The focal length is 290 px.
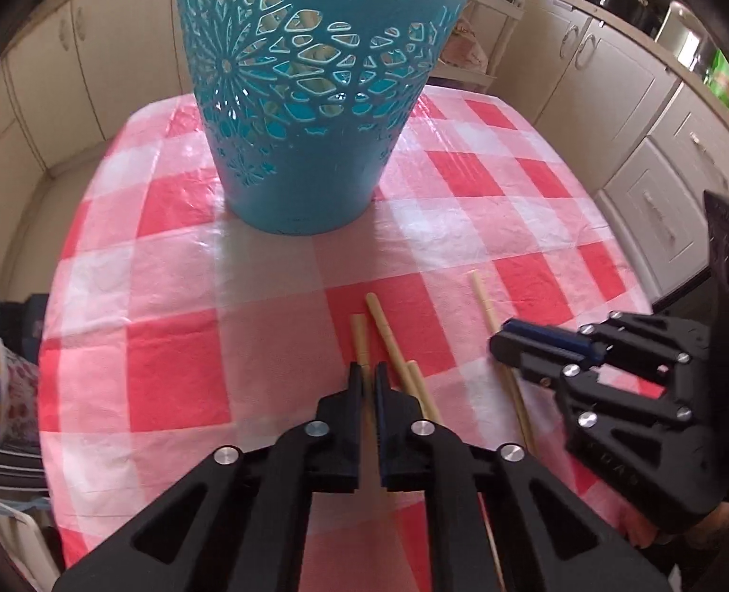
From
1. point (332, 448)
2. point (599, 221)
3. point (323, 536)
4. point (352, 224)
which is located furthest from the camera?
point (599, 221)

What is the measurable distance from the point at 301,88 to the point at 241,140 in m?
0.038

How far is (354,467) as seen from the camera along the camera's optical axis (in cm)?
6.6

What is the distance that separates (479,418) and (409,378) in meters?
0.044

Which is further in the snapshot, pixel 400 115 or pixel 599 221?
pixel 599 221

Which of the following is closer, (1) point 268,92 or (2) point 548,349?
(1) point 268,92

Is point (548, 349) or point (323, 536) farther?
point (548, 349)

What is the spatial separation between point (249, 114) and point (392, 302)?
0.369 ft

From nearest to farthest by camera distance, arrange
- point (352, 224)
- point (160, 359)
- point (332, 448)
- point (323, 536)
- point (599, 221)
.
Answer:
point (332, 448) < point (323, 536) < point (160, 359) < point (352, 224) < point (599, 221)

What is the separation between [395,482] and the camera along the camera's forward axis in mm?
64

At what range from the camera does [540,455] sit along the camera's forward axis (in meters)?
0.123

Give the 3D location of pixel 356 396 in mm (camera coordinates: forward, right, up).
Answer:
(96, -3, -34)

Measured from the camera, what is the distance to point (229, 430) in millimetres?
107

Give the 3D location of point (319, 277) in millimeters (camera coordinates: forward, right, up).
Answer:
(152, -23, 10)

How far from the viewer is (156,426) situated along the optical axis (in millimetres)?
98

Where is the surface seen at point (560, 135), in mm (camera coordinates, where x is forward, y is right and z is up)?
(643, 601, 495)

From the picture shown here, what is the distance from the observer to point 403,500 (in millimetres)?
107

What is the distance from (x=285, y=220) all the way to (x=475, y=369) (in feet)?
0.419

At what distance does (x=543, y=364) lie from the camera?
11.6cm

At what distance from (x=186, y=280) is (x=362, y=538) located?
0.503 feet

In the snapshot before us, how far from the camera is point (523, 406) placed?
5.35 inches

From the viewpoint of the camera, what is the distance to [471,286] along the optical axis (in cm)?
16.7

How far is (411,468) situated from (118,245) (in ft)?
0.642
